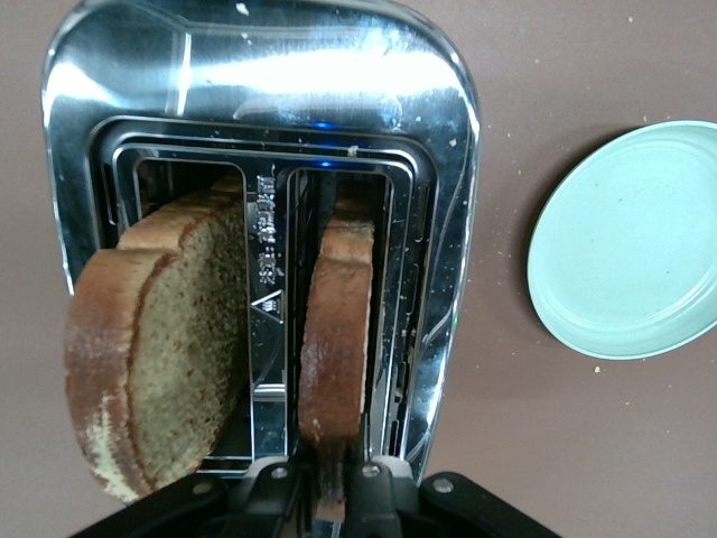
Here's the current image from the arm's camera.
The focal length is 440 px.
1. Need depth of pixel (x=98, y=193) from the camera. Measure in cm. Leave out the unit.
14.8
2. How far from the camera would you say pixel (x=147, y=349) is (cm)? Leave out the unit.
12.9
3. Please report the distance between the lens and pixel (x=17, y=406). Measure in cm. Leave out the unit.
39.1
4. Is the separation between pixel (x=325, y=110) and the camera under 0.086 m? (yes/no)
No.
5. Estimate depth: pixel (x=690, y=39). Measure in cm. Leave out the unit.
30.8
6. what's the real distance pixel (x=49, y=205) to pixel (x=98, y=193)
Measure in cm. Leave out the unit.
23.1
